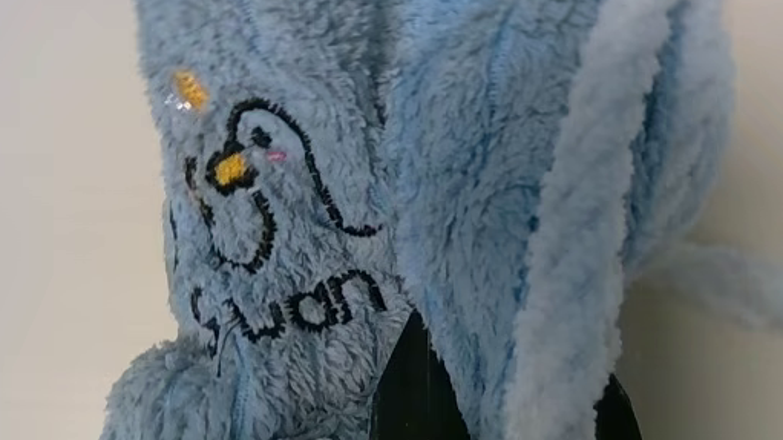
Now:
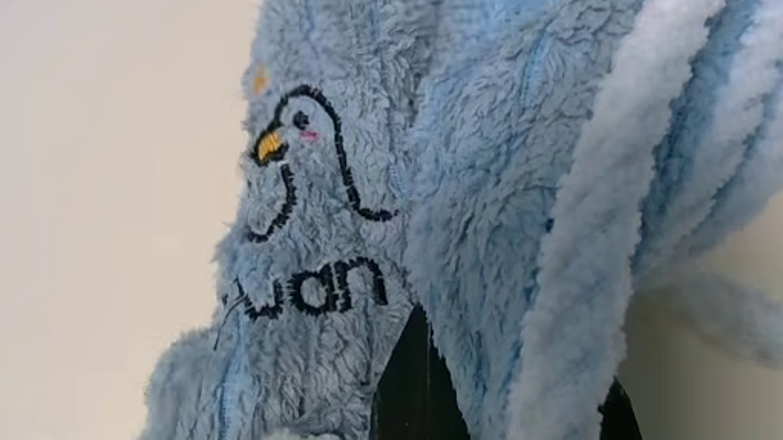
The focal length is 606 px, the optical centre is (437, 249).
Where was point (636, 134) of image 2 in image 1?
moved
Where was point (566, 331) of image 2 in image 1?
moved
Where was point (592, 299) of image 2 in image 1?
moved
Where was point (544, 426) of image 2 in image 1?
moved
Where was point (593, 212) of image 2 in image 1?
moved
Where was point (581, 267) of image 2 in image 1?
moved
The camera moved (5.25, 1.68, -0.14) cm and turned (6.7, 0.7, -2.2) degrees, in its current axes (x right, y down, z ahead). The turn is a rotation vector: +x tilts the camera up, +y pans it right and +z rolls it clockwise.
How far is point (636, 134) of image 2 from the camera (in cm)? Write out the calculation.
In image 1: it moved, so can't triangulate
Depth ≈ 8.2 cm
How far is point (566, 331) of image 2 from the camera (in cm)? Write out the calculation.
In image 1: it moved, so can't triangulate
Depth ≈ 7.5 cm
